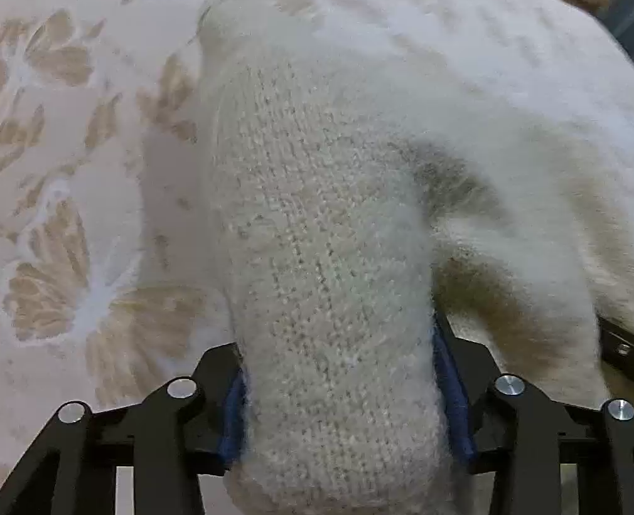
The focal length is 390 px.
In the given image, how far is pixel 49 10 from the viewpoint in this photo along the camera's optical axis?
0.209m

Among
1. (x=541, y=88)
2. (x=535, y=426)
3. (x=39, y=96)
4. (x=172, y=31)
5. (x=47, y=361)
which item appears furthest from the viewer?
(x=541, y=88)

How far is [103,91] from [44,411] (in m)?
0.185

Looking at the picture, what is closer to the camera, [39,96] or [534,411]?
[534,411]

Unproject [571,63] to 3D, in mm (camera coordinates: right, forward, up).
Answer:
(417, 478, 312)

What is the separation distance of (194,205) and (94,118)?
88 mm

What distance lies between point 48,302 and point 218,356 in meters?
0.116

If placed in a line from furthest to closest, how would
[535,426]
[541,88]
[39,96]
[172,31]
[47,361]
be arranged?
[541,88]
[172,31]
[39,96]
[47,361]
[535,426]

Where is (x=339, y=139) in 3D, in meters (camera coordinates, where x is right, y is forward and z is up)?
(0.006, 0.105, 0.033)

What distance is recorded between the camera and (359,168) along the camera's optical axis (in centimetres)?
10.2

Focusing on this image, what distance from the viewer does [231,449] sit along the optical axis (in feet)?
0.236

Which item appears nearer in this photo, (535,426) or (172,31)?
(535,426)

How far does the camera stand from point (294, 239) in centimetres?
9.4

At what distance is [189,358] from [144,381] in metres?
0.024

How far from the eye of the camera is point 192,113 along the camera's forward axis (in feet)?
0.708

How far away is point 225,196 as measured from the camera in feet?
0.340

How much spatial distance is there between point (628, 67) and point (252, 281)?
1131 mm

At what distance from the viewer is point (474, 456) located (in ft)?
0.210

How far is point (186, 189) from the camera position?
19.6 cm

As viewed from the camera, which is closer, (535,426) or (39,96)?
(535,426)

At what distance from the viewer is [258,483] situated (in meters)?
0.075

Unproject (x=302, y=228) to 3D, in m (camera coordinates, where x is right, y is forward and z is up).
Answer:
(-0.004, 0.094, 0.007)

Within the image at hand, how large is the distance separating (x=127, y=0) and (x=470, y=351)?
1.093ft
